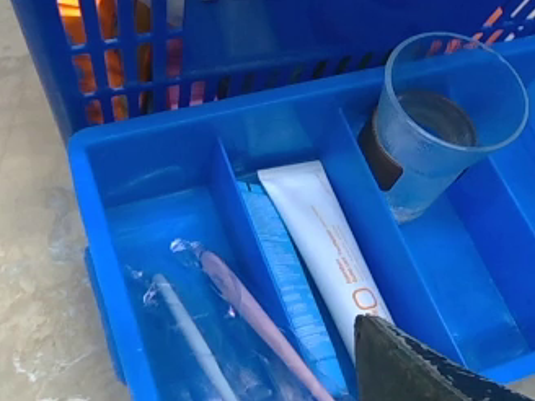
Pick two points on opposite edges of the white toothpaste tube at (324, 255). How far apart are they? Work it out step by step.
Actual size ≈ 3.6 cm
Edge pixels: (305, 265), (355, 239)
Size in pixels = √((355 − 305)² + (265 − 239)²) = 56 px
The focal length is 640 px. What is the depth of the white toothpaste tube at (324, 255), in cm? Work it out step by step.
Depth = focal length × actual size / size in pixels = 640 × 3.6 / 56 = 41.1 cm
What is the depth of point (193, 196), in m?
0.429
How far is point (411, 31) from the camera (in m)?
0.377
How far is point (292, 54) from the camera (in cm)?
36.5
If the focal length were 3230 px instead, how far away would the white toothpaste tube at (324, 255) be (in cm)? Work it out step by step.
Depth = focal length × actual size / size in pixels = 3230 × 3.6 / 56 = 207.6 cm
